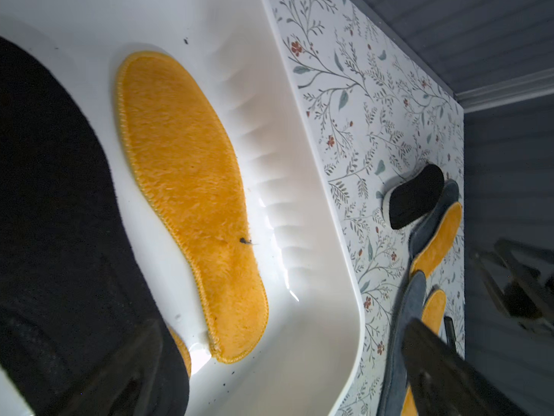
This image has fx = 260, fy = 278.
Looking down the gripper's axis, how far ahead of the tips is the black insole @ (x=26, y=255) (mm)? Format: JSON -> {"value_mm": 32}
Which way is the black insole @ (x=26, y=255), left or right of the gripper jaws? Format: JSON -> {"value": "left"}
